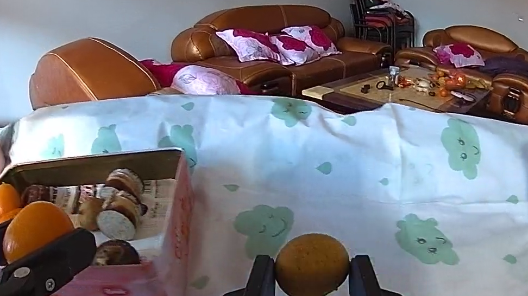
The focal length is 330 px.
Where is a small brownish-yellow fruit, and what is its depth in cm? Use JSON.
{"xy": [312, 264], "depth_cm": 11.4}
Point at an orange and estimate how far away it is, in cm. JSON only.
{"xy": [41, 220], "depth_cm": 11.2}
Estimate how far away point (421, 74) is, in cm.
216.7
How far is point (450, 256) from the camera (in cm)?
23.4
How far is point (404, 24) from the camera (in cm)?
368.7
